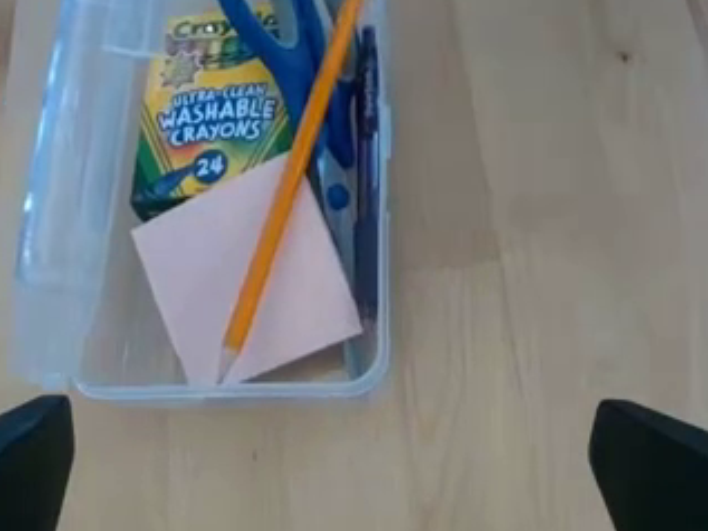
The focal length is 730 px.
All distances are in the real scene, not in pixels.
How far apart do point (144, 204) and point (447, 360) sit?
142 millimetres

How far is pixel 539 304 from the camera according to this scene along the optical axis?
0.29 metres

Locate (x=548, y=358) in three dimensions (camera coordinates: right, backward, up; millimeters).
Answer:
(73, -285, -36)

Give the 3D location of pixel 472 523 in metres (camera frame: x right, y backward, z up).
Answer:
(0.042, -0.263, -0.094)

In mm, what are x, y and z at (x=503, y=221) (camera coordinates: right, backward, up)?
(60, -310, 17)

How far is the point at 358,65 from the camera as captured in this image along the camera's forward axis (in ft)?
1.00

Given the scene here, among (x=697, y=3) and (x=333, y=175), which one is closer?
(x=333, y=175)

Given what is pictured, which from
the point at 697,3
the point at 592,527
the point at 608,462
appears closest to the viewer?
the point at 608,462

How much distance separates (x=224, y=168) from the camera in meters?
0.30

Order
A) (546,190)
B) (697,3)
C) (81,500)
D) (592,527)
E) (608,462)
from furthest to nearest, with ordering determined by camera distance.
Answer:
(697,3)
(546,190)
(81,500)
(592,527)
(608,462)

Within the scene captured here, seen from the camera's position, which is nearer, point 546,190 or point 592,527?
point 592,527

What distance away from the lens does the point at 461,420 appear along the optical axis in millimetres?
278

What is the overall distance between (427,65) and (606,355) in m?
0.15

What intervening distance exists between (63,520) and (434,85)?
0.820 ft

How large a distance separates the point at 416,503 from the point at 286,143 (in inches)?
5.88

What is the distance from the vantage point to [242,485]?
27.7 cm

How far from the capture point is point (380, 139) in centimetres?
30.2

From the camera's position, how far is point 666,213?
0.994ft

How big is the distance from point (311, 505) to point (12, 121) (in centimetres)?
25.4

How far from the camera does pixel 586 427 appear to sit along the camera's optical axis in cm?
27.2

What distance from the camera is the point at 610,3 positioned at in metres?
0.35

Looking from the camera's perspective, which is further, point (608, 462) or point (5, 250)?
point (5, 250)

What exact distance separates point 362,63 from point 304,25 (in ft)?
0.09
